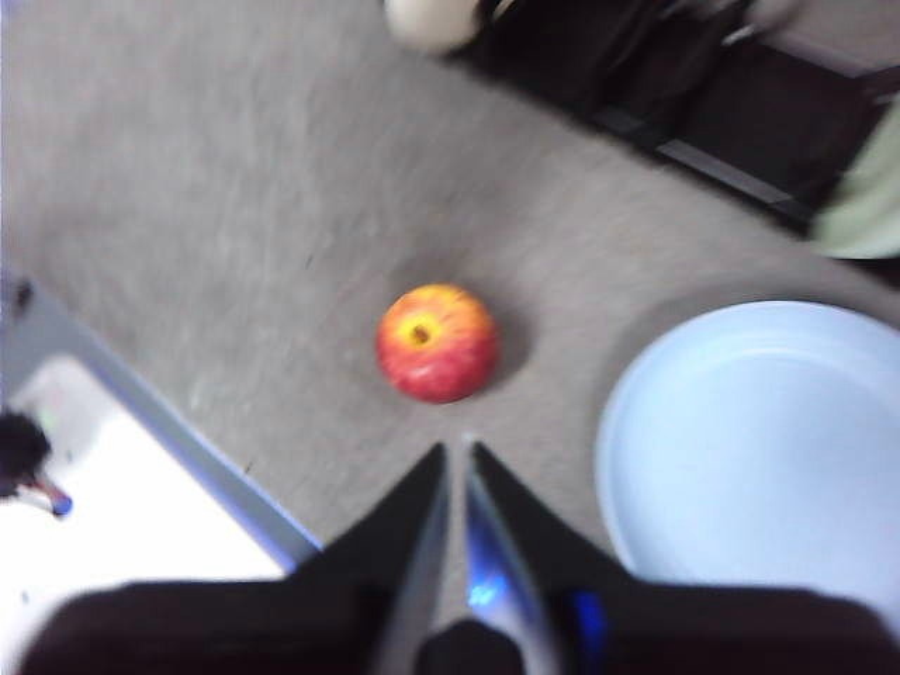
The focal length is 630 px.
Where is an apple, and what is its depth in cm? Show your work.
Location: (438, 342)
Endpoints: (376, 343), (498, 343)
Size in the image = 498 - 376 = 122 px
Physical size ≈ 7.4 cm
Distance from the camera = focal length * physical size / size in the image = 630 * 7.4 / 122 = 38.2 cm
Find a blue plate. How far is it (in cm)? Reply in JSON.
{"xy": [760, 450], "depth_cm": 36.4}
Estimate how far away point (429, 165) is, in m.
0.472
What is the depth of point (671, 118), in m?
0.399
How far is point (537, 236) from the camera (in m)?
0.435
